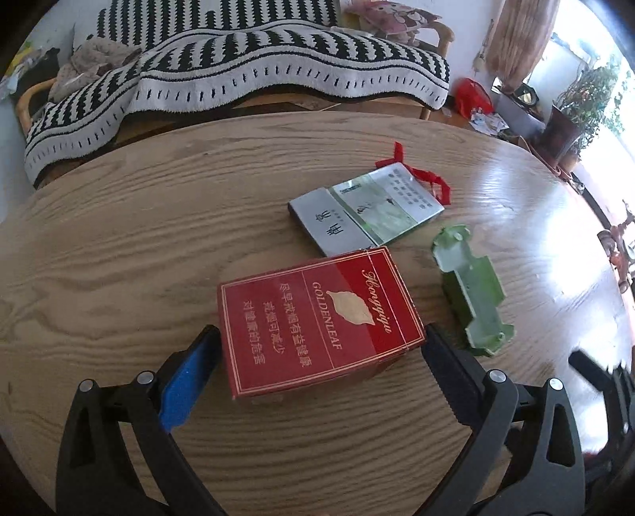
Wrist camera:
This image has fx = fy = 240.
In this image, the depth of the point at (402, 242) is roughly 16.2 centimetres.
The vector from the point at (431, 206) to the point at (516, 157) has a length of 32.2 centimetres.
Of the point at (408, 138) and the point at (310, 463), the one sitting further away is the point at (408, 138).
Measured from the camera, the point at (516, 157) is 29.5 centimetres away.
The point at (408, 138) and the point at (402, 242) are 15.7 centimetres apart.
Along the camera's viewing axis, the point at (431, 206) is 16.7 centimetres out.
